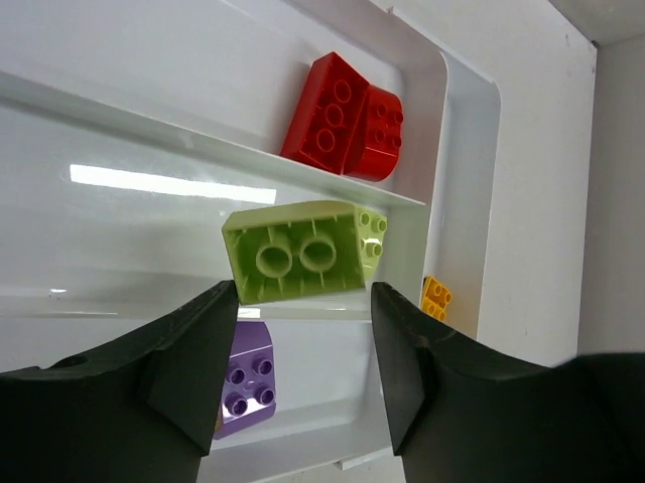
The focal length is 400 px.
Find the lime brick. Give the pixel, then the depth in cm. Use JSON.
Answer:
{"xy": [302, 253], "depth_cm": 12.8}

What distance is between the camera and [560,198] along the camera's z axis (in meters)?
0.503

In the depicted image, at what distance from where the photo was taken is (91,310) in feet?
0.567

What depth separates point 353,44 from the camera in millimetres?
257

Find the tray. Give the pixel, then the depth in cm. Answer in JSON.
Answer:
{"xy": [464, 201], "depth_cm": 31.9}

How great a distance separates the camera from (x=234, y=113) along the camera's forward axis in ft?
0.686

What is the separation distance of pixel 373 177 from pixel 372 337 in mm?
114

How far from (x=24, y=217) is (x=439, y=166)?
28.1 cm

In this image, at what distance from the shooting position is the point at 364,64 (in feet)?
0.868

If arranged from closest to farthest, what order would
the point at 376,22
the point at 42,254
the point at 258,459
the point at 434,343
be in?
the point at 434,343, the point at 42,254, the point at 258,459, the point at 376,22

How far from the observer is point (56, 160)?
162 millimetres

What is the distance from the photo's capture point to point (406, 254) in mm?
272

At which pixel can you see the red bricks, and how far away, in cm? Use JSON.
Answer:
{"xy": [343, 115], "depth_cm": 22.5}

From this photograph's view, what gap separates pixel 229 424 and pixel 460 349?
150mm

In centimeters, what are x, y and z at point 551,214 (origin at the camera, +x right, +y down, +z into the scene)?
(28.3, -4.0, 48.7)

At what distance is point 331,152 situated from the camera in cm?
22.4

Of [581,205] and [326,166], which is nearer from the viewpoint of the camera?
[326,166]

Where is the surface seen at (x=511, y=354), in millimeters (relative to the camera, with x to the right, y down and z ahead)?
(210, 121, 440)

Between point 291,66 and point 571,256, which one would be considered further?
point 571,256

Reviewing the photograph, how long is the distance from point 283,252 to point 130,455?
0.072 meters
